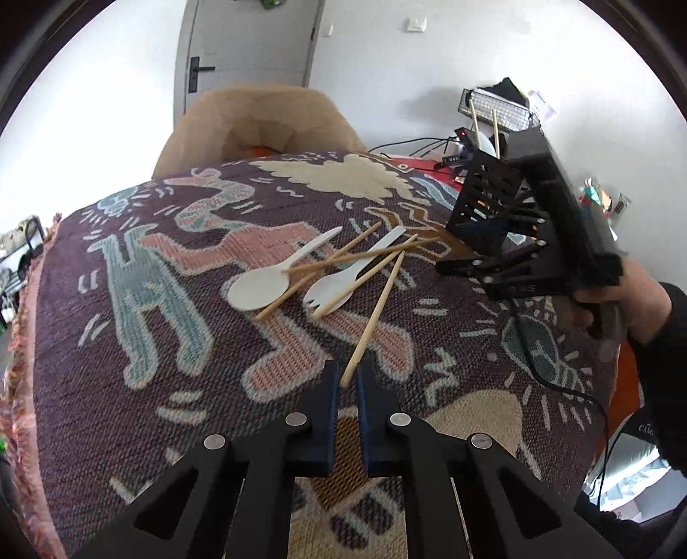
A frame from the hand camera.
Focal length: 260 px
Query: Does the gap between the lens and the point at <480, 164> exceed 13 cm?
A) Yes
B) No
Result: A
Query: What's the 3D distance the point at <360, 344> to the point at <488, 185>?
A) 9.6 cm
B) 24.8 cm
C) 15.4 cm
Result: B
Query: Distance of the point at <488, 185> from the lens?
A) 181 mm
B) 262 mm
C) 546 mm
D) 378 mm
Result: B
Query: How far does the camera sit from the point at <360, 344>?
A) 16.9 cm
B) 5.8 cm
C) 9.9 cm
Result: A
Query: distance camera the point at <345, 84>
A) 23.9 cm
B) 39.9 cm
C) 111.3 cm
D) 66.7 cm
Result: C
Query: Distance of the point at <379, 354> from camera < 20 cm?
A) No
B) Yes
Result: B
